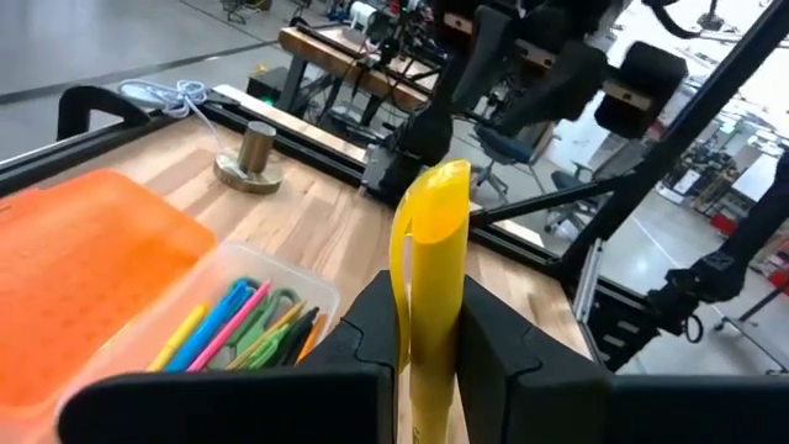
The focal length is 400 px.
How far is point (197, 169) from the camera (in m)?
0.550
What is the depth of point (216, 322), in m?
0.343
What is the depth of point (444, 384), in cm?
9.2
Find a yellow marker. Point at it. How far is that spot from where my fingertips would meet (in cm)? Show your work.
Where the fingertips would meet: at (434, 295), depth ≈ 11.0 cm
Yellow marker: at (430, 248), depth ≈ 7.9 cm
Ahead = object depth − fingertip depth = 7.9 − 11.0 = -3.1 cm
Right of the fingertips ≈ -0.3 cm
Down from the fingertips ≈ -1.5 cm
Distance = √(ahead² + right² + down²) = √((-3.1)² + (-0.3)² + (-1.5)²) = 3.5 cm
